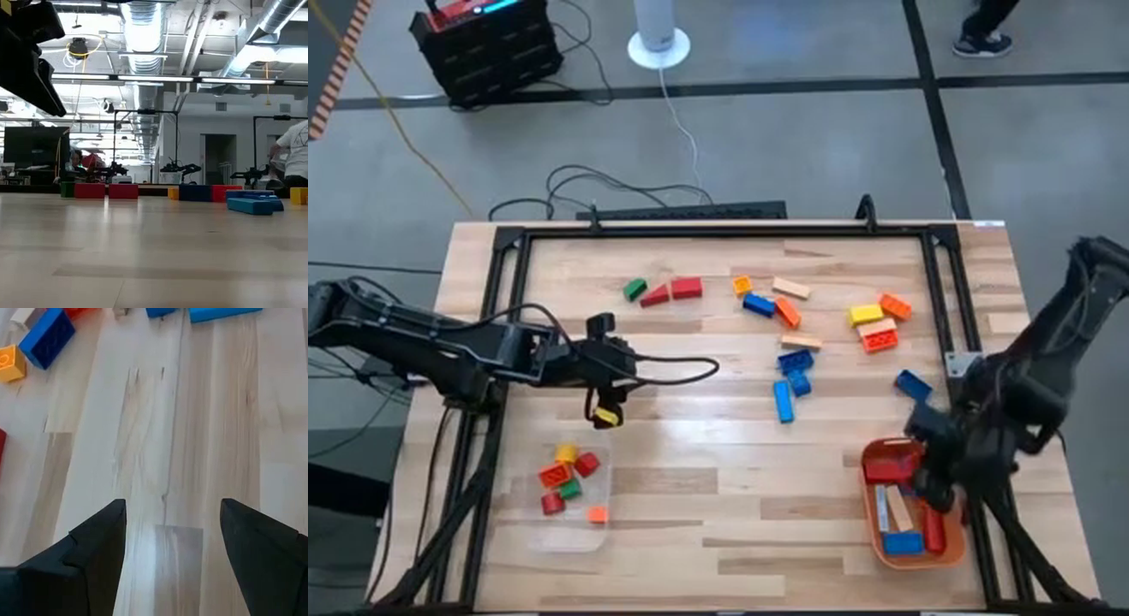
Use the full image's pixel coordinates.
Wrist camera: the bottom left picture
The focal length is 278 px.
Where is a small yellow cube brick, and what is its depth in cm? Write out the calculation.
Position in the image: (8, 362)
Endpoints: (2, 348), (10, 381)
Size in the image = sqrt((10 - 2)**2 + (381 - 348)**2) = 34 px
True size ~ 3.9 cm
Depth = focal length * true size / size in the image = 278 * 3.9 / 34 = 31.9 cm
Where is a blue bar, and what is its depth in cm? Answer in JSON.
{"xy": [48, 336], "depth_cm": 30.8}
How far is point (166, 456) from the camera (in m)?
0.255
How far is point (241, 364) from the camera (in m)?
0.273
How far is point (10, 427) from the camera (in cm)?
30.4
